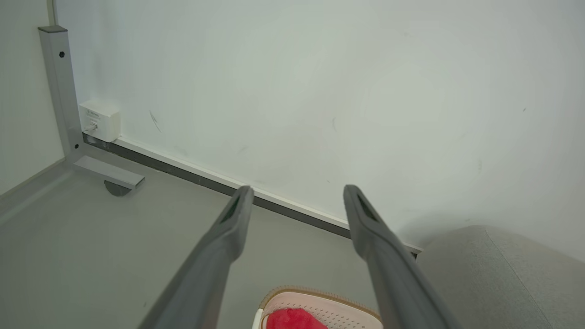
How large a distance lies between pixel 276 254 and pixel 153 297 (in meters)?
0.319

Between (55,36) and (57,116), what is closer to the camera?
(55,36)

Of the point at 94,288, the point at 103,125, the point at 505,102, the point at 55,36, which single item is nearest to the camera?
the point at 55,36

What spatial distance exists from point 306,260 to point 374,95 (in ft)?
1.660

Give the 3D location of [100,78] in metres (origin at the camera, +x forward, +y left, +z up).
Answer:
(0.587, 0.526, 0.263)

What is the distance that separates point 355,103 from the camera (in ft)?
1.833

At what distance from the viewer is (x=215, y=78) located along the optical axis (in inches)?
22.05

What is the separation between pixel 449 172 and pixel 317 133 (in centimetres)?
40.2

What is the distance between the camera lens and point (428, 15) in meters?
0.443

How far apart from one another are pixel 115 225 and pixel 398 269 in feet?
2.259

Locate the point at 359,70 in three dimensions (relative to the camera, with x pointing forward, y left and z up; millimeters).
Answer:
(514, -154, 243)

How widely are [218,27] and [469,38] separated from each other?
0.547 m

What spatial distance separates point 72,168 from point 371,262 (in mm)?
773

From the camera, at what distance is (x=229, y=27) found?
49.3 cm

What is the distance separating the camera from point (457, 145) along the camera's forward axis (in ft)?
1.937

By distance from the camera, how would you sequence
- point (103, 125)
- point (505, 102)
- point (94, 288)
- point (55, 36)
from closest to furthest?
1. point (55, 36)
2. point (94, 288)
3. point (505, 102)
4. point (103, 125)

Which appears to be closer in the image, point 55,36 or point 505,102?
point 55,36

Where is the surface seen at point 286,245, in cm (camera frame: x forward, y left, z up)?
(70.0, 1.9, -22.4)

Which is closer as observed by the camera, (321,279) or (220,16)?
(220,16)

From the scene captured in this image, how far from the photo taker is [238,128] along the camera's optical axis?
2.063ft

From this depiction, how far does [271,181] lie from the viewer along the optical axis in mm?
724

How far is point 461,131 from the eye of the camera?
569mm

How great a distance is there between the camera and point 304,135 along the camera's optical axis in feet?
2.036
